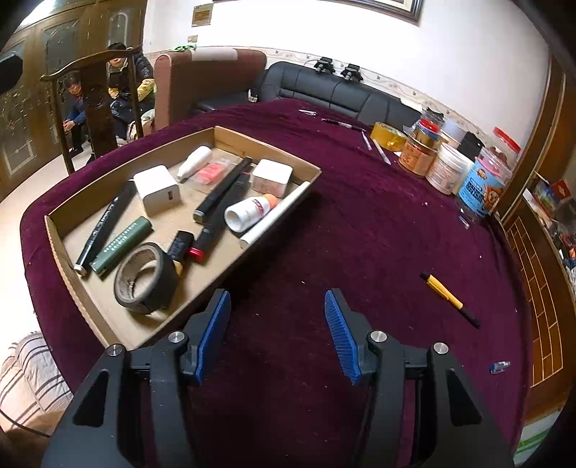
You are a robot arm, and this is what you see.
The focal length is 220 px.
Let me know the depth of the surface at (x=391, y=131). Report lengths in inches. Tell me briefly.
20.6 inches from the camera.
Estimate the true distance between the surface at (x=382, y=73) and the surface at (x=210, y=84). Report lengths in inches. Tell me briefly.
Somewhere around 49.8 inches.
Are the camera and the surface at (x=356, y=293) more than 3 inches apart? Yes or no?
Yes.
From this vantage point, how far off is the surface at (x=381, y=65)? Report lengths in inches. Answer in a sentence.
The camera is 45.3 inches from the surface at (x=381, y=65).
Depth estimate for the surface at (x=426, y=143), please. Report lengths in inches. Tell me briefly.
Roughly 15.5 inches from the viewpoint.
From the camera, how far is the surface at (x=382, y=73)? Report lengths in inches. Answer in a sentence.
It's about 46.6 inches away.
